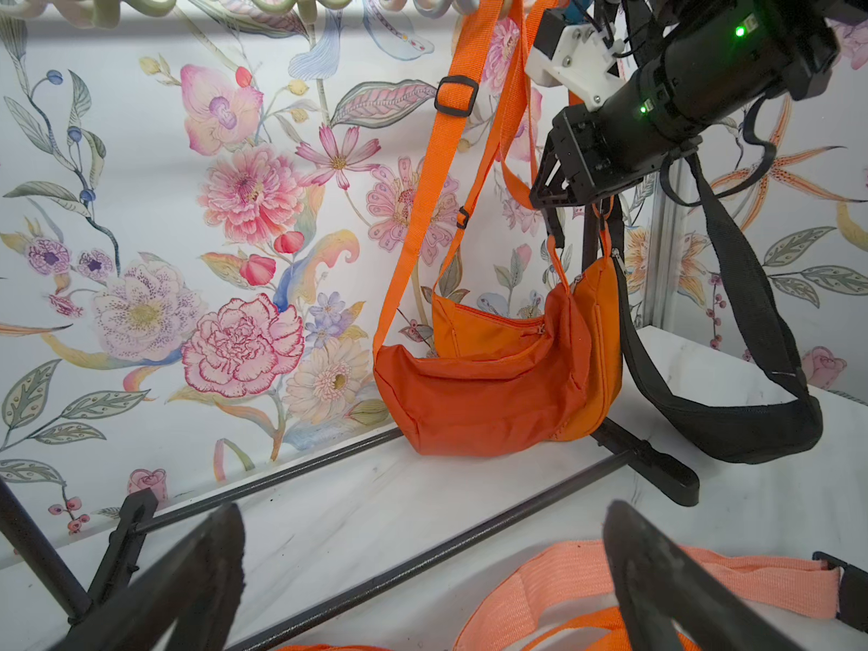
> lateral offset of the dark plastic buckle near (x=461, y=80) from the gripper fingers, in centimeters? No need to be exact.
3 centimeters right
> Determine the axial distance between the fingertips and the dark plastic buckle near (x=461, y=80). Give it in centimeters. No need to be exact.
34 centimeters
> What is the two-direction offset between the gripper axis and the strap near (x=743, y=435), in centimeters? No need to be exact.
28 centimeters right, 15 centimeters down
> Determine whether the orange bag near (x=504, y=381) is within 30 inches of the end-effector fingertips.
yes
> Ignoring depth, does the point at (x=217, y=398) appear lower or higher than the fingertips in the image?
higher
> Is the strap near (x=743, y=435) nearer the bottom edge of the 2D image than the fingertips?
no
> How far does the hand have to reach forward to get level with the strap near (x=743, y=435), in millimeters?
183 millimeters
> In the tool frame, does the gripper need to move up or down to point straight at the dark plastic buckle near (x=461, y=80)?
up
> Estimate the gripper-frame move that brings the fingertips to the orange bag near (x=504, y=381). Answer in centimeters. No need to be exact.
10 centimeters right, 18 centimeters down, 31 centimeters forward
